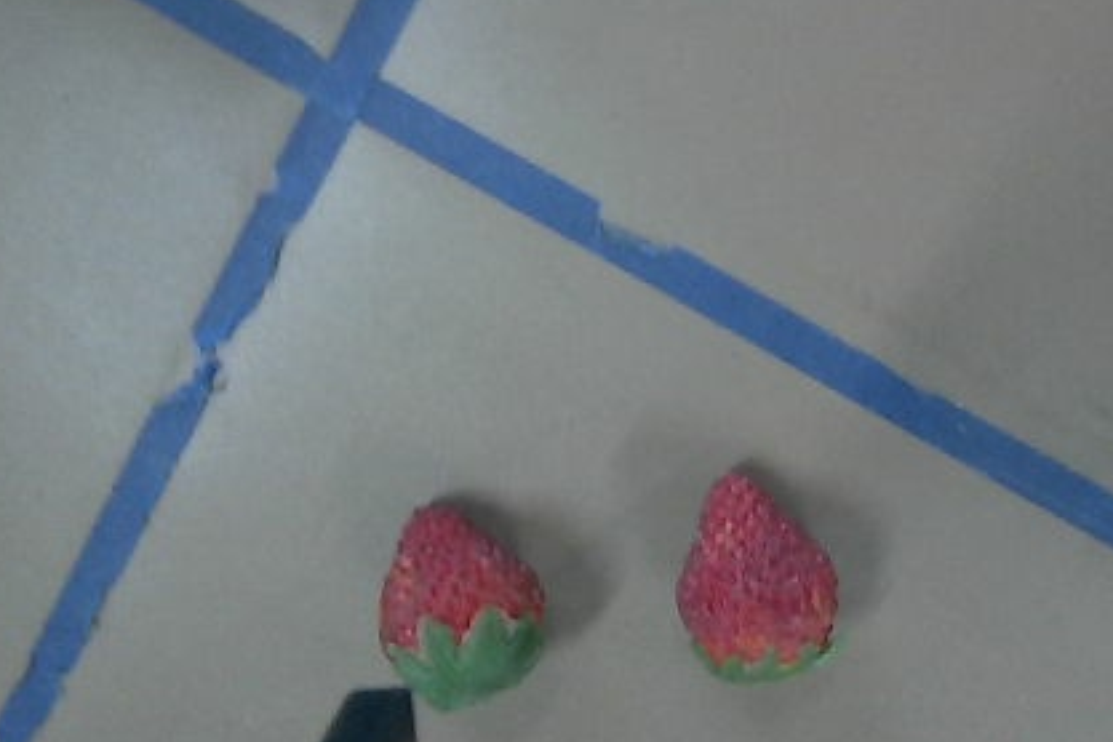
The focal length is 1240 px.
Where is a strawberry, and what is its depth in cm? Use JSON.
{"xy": [460, 601], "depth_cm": 23.1}
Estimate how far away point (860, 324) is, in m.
0.24
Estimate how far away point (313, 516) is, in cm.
25.8
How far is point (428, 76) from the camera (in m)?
0.23
